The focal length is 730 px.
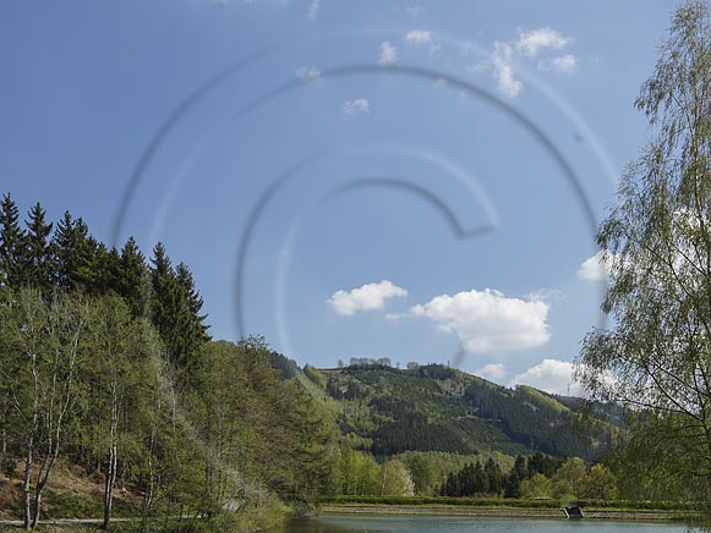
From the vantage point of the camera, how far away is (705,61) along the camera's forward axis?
22.3m

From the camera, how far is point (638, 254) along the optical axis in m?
22.1

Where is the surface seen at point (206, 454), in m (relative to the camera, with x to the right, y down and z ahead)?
(-11.09, 14.02, 53.82)

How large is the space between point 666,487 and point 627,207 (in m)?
8.60

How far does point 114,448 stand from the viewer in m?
50.4

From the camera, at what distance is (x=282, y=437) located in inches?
2504

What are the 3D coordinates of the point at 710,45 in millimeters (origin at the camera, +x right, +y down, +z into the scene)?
(10972, -6805, 22400)

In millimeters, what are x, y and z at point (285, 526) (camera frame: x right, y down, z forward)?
(-6096, 22824, 62998)

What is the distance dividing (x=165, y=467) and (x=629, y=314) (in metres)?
41.5

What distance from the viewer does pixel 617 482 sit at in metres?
21.6

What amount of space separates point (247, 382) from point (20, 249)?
2514 cm

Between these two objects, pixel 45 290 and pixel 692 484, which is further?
pixel 45 290

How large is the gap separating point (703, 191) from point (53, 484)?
171 ft

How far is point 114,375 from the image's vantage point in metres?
52.0

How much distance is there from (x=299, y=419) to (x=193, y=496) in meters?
20.6

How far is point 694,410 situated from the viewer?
20.9 metres

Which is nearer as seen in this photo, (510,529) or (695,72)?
(695,72)

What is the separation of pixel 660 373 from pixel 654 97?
881 cm

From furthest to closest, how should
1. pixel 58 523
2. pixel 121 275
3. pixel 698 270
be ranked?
pixel 121 275 > pixel 58 523 > pixel 698 270

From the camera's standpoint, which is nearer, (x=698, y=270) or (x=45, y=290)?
(x=698, y=270)

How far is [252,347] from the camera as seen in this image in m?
70.4

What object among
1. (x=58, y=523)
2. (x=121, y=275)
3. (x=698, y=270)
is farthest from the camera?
(x=121, y=275)

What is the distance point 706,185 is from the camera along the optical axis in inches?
833
